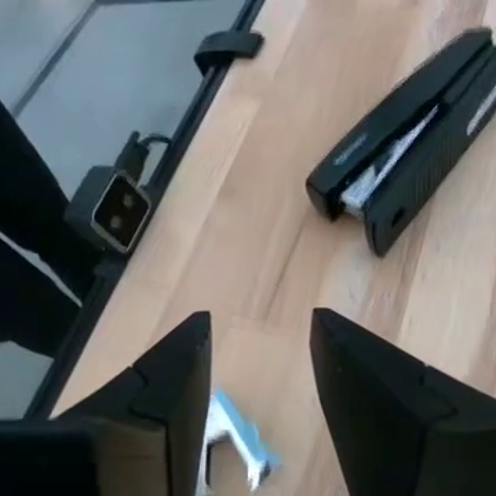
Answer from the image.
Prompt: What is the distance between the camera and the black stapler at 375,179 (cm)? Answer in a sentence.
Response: The range from the camera to the black stapler at 375,179 is 25.3 cm.

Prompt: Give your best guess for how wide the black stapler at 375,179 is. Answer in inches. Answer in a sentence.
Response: To grasp the black stapler at 375,179, the gripper must open about 2.1 in.

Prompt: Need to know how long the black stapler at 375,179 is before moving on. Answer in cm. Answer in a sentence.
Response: Tip to tip, the black stapler at 375,179 measures about 13.7 cm.

